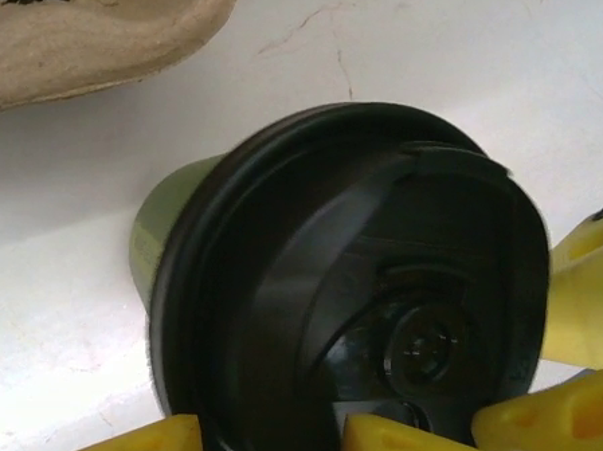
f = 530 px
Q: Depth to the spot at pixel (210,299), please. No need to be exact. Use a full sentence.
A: The distance from the camera to the spot at pixel (210,299) is 0.09 m.
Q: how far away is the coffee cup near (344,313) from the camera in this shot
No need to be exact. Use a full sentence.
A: The coffee cup near (344,313) lies at roughly 0.09 m from the camera.
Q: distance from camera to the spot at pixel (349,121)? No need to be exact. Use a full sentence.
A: In camera coordinates, the spot at pixel (349,121) has a depth of 0.10 m.
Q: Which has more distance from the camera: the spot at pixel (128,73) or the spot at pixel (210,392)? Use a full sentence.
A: In terms of distance to the camera, between the spot at pixel (210,392) and the spot at pixel (128,73) the larger belongs to the spot at pixel (128,73).
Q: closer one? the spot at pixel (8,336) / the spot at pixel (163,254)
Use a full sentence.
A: The spot at pixel (8,336) and the spot at pixel (163,254) differ in depth, and the closer of them is the spot at pixel (163,254).
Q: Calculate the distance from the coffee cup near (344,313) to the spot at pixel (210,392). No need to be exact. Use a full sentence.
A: The vector from the coffee cup near (344,313) to the spot at pixel (210,392) has a length of 0.03 m.
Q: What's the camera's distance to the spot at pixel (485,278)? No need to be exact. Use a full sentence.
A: In this image, the depth of the spot at pixel (485,278) is roughly 0.10 m.
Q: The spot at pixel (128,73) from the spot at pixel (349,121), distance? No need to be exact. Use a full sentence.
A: The spot at pixel (128,73) and the spot at pixel (349,121) sit about 0.06 m from each other.
